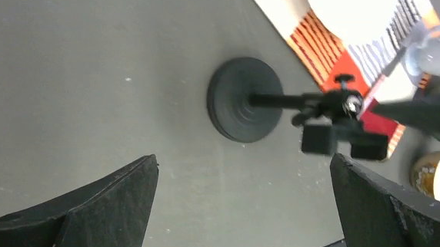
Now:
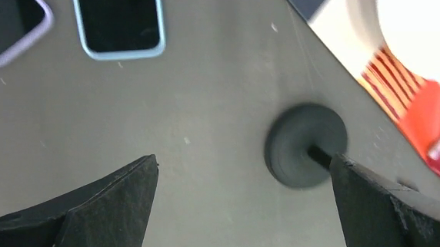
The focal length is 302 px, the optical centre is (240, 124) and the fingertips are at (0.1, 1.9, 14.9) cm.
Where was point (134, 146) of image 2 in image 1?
[77, 78]
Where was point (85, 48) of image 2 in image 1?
out of view
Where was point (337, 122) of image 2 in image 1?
[272, 75]
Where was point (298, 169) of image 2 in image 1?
[240, 120]
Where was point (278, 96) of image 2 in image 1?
[218, 45]
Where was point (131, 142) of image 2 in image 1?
[74, 72]
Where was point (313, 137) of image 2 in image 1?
[252, 87]
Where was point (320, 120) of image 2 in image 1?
[258, 71]
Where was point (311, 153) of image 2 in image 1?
[252, 102]
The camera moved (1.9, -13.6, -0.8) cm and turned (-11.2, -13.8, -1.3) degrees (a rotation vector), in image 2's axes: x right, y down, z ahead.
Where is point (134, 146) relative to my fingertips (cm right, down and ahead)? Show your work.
Match in image 1: (77, 78)
Lens distortion: small
Without the rotation = (77, 78) rotated by (11.2, 13.8, 1.3) degrees = (158, 19)
Disparity in y = 19 - 146 = -127 px
Pixels from centre = 19 - 124 = -105 px
Depth = (focal length * move down - pixels from centre * move ahead) / disparity = (302 * (-13.6) - (-105) * (-0.8)) / (-127) = (-4107.2 - 84) / (-127) = -4191.2 / (-127) = 33.0 cm
Right of the camera ≈ -11.7 cm
Down from the camera ≈ 2.5 cm
Offset = (right, down, depth) - fingertips = (-11.7, 2.5, 33.0) - (0.1, 1.9, 14.9) = (-11.8, 0.6, 18.1) cm
Between the fingers? no
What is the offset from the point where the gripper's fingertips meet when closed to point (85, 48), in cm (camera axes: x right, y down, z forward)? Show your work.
Match in image 1: out of view, so can't triangulate
Estimated depth ≈ 27.9 cm
Right of the camera ≈ -14.6 cm
Down from the camera ≈ -7.1 cm
Offset = (right, down, depth) - fingertips = (-14.6, -7.1, 27.9) - (0.1, 1.9, 14.9) = (-14.7, -9.0, 13.0) cm
Between the fingers? no
